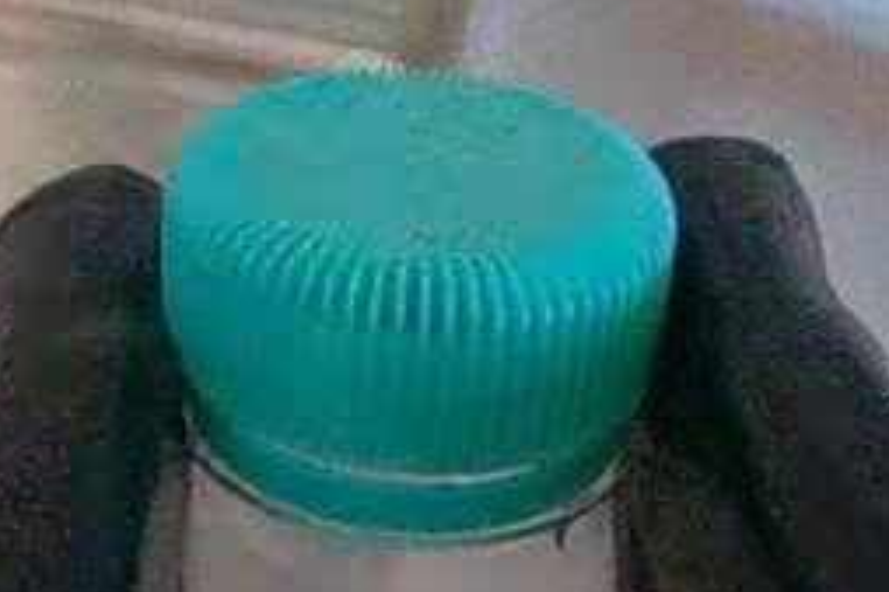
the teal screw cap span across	2.7 cm
